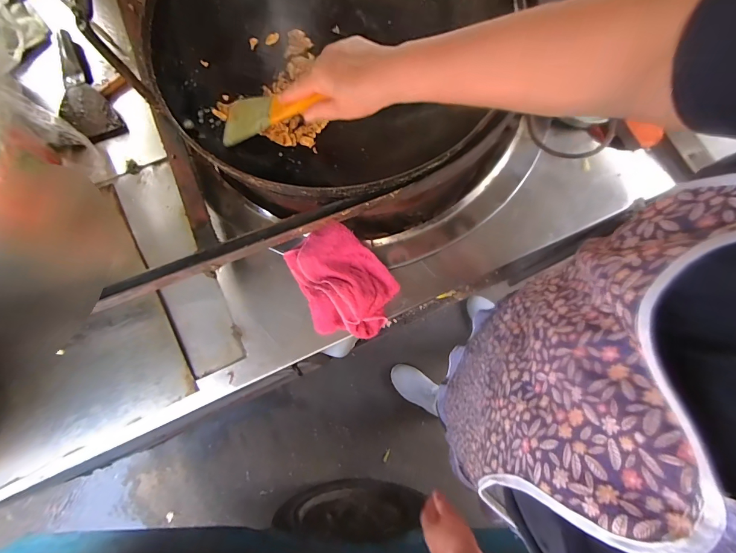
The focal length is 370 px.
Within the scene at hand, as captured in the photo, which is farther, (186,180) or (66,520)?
(66,520)

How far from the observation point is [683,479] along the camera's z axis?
6.50 inches

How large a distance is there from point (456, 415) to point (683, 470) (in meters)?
0.442

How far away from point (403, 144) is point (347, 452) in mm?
1011

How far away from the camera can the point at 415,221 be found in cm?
65.5

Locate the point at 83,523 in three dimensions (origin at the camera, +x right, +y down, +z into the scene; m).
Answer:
(-0.786, 0.681, 1.021)

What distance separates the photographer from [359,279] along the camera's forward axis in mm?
518

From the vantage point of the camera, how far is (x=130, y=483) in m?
1.081

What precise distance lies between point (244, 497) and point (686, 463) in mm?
1240

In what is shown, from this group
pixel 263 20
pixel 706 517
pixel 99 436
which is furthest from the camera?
pixel 263 20

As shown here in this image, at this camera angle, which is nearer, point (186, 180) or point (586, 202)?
point (186, 180)

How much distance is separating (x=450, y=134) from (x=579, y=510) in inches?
17.37

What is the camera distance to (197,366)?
523mm

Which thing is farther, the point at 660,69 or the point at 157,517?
the point at 157,517

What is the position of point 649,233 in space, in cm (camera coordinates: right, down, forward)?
(18.4, -2.8, 24.2)

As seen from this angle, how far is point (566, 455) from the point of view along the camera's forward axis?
0.224 m

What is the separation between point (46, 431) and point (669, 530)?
640mm

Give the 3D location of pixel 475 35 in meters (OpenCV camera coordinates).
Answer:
(0.095, -0.213, 0.327)

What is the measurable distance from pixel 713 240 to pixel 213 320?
0.539 meters

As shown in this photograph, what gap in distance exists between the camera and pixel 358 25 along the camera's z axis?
55.7 cm

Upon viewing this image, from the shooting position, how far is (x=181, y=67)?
52.1cm

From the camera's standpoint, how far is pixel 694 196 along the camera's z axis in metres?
0.233

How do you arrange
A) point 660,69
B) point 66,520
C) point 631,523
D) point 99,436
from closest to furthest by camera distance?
point 631,523 < point 660,69 < point 99,436 < point 66,520
